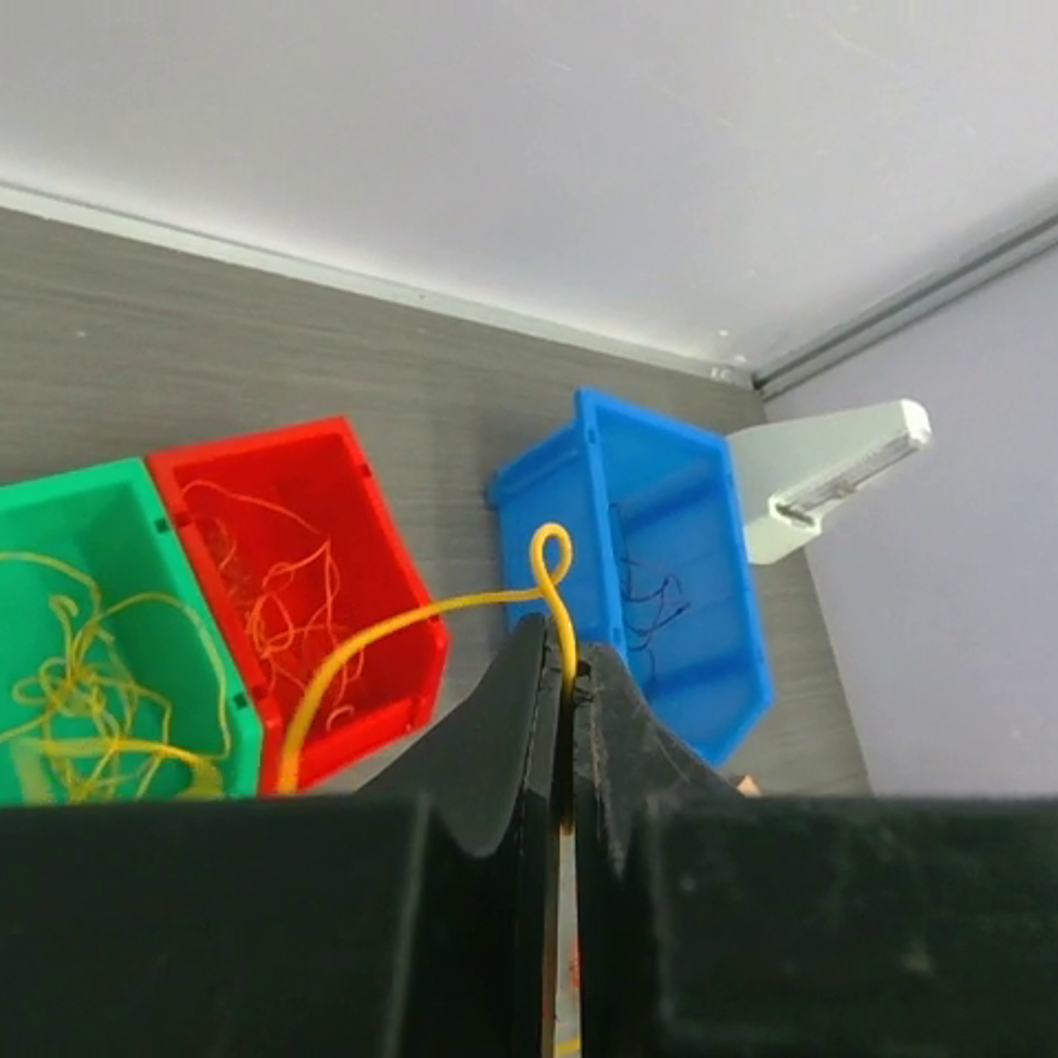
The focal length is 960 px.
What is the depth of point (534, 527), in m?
0.66
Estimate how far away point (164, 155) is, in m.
0.54
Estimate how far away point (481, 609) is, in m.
0.66
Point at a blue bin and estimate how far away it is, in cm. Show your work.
Pixel: (629, 474)
Opposite edges: (541, 444), (761, 641)
Span in the image = sqrt((761 - 541)^2 + (641 - 444)^2) = 295 px
Actual span: about 20.5 cm
Depth = focal length * actual span / span in the image = 960 * 20.5 / 295 = 66.7 cm
